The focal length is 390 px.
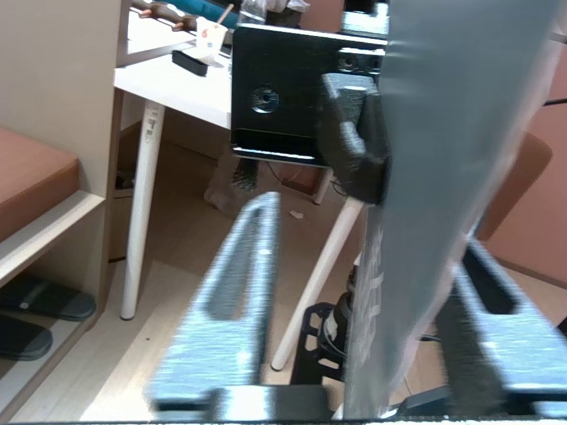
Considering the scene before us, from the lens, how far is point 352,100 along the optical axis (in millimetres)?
115

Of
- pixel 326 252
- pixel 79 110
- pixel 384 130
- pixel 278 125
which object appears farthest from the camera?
pixel 326 252

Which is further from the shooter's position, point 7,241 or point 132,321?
point 132,321

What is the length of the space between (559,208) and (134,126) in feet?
6.911

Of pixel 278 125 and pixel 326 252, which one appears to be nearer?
pixel 278 125

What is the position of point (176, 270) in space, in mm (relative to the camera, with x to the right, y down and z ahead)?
(-377, 209, 1395)

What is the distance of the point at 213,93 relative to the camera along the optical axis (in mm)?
822

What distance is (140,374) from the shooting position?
105.0 cm

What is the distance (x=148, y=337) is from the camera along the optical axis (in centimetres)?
114.4

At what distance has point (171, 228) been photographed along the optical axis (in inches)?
61.74

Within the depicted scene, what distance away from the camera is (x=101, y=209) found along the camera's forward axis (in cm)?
92.1

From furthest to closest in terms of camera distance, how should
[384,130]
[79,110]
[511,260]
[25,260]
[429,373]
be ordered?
[511,260] → [429,373] → [79,110] → [25,260] → [384,130]

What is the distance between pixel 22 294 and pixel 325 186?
58.01 inches

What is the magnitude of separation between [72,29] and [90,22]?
0.135ft

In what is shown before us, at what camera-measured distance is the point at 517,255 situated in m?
2.152

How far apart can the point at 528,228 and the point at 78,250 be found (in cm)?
216.3

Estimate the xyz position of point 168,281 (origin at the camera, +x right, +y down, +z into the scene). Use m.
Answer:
(-0.389, 0.238, 1.337)

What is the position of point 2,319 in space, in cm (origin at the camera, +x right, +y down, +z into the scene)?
(-66.6, 25.4, 95.2)

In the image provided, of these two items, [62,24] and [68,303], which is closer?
[62,24]

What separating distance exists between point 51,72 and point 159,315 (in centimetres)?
74.0

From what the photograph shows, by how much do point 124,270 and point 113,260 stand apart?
5.3 centimetres

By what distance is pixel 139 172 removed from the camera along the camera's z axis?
2.959 feet

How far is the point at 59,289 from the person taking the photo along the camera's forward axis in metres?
1.053
